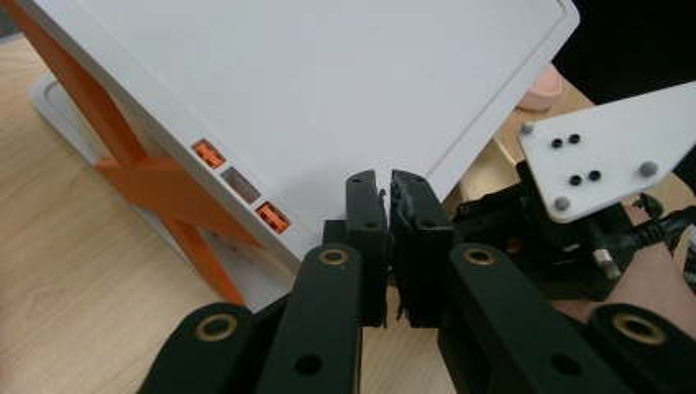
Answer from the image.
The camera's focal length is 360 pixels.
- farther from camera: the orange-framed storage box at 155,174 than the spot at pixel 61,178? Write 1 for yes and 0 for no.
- 0
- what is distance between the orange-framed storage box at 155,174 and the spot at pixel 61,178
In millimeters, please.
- Somewhere around 157 millimeters.
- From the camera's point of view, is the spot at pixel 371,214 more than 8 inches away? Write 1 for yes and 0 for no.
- 0
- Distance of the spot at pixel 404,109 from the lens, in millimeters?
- That's 138 millimeters.
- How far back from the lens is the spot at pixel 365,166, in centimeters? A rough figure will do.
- Roughly 12 centimeters.
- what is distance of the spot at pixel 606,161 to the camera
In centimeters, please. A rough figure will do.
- I'd estimate 15 centimeters.
